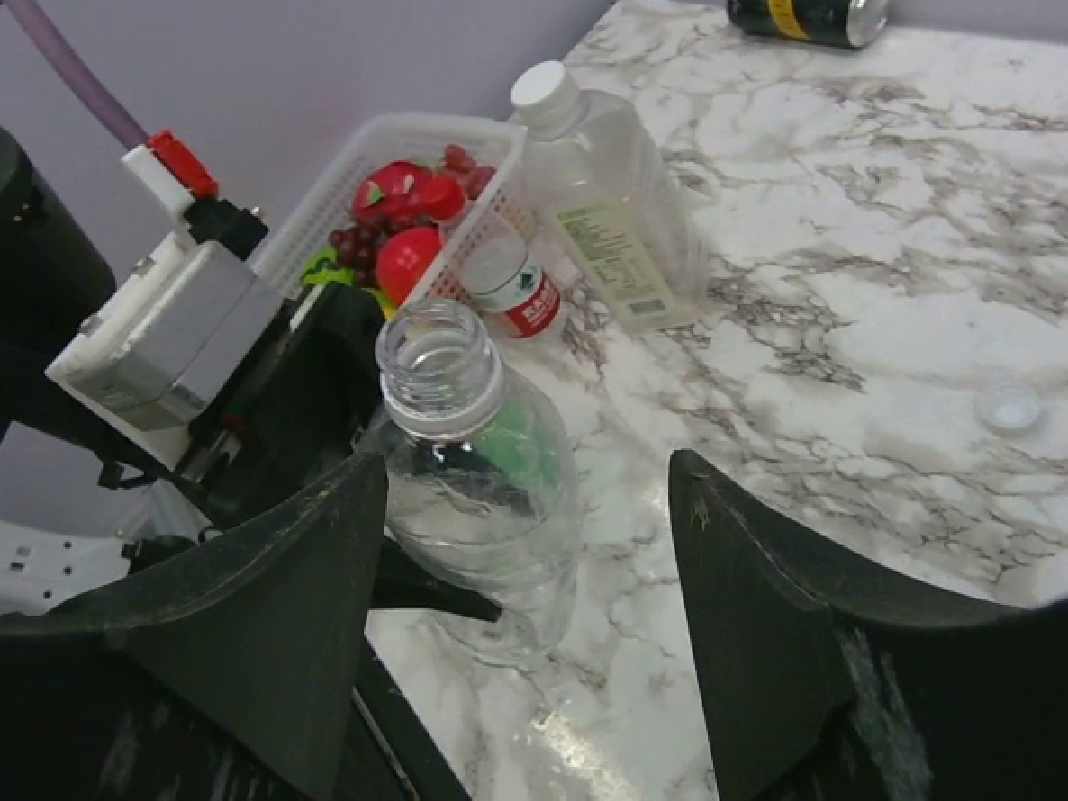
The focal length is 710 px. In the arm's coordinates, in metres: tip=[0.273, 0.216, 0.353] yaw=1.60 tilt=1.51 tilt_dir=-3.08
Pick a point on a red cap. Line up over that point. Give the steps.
Red cap: pixel (443, 198)
Spot straight below the gripper: (810, 723)
Offset right in the picture ≈ -0.157 m
Offset up in the picture ≈ 0.336 m
Picture right, in the arm's axes = (cos(yaw), sin(yaw)) = (cos(1.60), sin(1.60)) = (-0.029, 1.000)
Picture up, in the arm's axes = (-sin(yaw), cos(yaw)) = (-1.000, -0.029)
Move = offset right * picture right + offset up * picture up = -0.157 * (-0.029, 1.000) + 0.336 * (-1.000, -0.029) = (-0.331, -0.167) m
Target = tip + move = (0.273, 0.216) + (-0.331, -0.167) = (-0.058, 0.049) m
Distance to move = sqrt((-0.331)^2 + (-0.167)^2) = 0.371 m
Lined up already (within 0.02 m)? 0.371 >= 0.02, so no
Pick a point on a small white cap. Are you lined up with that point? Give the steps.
Small white cap: pixel (1007, 405)
Spot straight below the gripper: (810, 723)
Offset right in the picture ≈ 0.155 m
Offset up in the picture ≈ 0.161 m
Picture right, in the arm's axes = (cos(yaw), sin(yaw)) = (cos(1.60), sin(1.60)) = (-0.029, 1.000)
Picture up, in the arm's axes = (-sin(yaw), cos(yaw)) = (-1.000, -0.029)
Move = offset right * picture right + offset up * picture up = 0.155 * (-0.029, 1.000) + 0.161 * (-1.000, -0.029) = (-0.165, 0.150) m
Target = tip + move = (0.273, 0.216) + (-0.165, 0.150) = (0.108, 0.366) m
Distance to move = sqrt((-0.165)^2 + 0.150^2) = 0.223 m
Lined up (within 0.02 m)? 0.223 >= 0.02, so no
